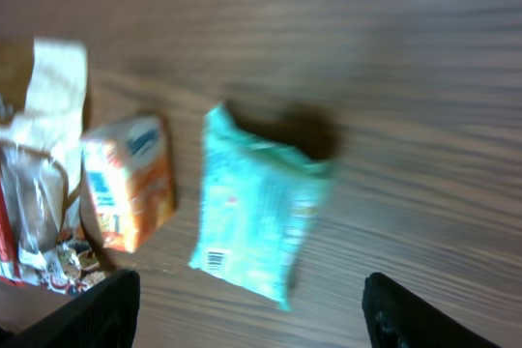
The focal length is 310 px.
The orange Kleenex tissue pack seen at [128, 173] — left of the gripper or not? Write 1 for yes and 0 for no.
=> 1
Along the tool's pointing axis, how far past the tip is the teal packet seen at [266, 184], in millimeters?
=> Approximately 78 millimeters.
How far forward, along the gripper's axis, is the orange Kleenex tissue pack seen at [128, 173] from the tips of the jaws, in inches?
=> 3 inches in the pointing direction.
